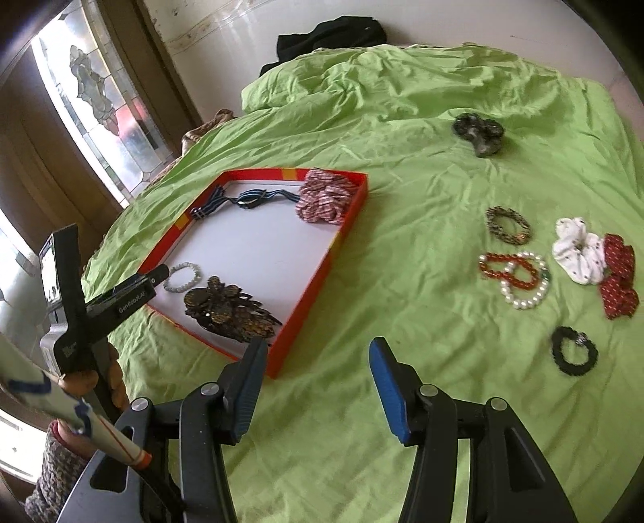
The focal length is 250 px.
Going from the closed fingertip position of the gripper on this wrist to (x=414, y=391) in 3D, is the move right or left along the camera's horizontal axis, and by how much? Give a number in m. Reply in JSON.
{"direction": "right", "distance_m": 0.033}

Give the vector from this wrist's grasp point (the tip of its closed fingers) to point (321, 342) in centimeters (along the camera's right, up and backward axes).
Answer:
(0.2, -2.0, -8.0)

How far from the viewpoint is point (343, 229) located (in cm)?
25.4

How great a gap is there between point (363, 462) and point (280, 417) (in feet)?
0.239

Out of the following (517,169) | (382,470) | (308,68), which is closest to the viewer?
(382,470)

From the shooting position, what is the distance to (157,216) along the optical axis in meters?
0.424

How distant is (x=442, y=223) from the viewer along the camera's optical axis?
252 millimetres

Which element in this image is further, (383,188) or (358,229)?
(383,188)

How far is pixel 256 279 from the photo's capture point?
0.877 ft

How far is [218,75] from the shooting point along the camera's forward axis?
79.1cm

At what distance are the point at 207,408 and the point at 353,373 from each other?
0.139m

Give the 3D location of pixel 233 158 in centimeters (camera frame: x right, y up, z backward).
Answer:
(-19.3, 27.1, -49.6)

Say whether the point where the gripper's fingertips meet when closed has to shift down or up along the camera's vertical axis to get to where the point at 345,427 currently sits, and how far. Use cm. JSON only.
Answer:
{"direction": "down", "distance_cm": 7.5}

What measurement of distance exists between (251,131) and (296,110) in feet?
0.391

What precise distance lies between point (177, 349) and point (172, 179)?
50.0 centimetres

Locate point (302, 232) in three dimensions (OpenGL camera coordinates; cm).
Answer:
(-1.8, 5.4, -29.5)

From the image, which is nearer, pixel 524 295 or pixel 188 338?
pixel 524 295

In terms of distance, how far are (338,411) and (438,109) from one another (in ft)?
1.795

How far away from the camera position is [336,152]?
40.2 cm

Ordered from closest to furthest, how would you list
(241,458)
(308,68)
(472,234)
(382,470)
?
(382,470)
(241,458)
(472,234)
(308,68)

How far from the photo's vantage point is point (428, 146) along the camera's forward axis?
1.175 feet

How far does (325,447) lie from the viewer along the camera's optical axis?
153mm

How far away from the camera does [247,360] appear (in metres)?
0.094

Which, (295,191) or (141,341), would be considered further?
(295,191)

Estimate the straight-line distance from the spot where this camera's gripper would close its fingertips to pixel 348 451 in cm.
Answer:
9.5

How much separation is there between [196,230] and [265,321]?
0.768 feet

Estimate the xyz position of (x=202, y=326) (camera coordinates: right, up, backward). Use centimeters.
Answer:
(-11.8, -5.0, -23.0)
